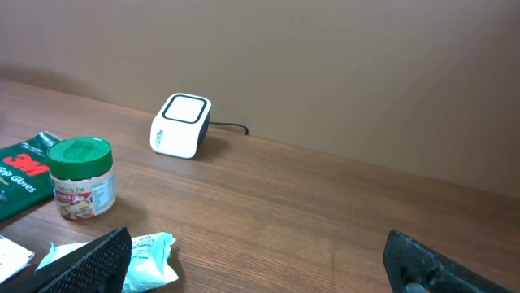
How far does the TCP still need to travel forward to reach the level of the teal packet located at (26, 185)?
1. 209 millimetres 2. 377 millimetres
1
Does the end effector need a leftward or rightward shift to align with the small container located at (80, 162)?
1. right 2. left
2
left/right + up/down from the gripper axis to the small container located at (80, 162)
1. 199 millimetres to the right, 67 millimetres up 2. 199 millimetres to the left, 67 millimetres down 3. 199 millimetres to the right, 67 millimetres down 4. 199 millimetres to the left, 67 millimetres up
2
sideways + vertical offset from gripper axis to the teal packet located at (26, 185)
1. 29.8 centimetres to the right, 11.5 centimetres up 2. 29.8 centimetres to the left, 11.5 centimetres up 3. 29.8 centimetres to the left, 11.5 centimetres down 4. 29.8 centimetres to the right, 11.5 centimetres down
3
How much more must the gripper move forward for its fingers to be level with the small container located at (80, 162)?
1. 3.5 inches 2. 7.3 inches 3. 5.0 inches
2
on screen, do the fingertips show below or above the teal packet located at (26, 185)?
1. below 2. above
1
